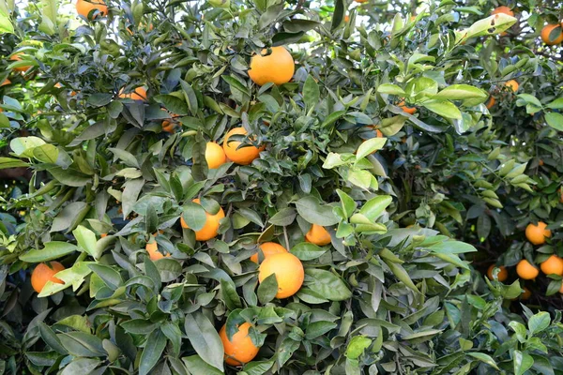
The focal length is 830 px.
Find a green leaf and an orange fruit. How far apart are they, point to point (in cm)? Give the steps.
Green leaf: at (205, 339), depth ≈ 130.3 cm
Orange fruit: at (283, 273), depth ≈ 133.1 cm
Difference across the image ≈ 16.0 cm
Depth difference = 133.1 − 130.3 = 2.8 cm
Total distance = √(difference across the image² + depth difference²) = √(16.0² + 2.8²) = 16.2 cm
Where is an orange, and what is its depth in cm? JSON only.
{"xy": [272, 67], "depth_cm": 147.3}
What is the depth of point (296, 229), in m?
1.445
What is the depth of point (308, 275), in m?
1.396
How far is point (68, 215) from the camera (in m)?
1.531
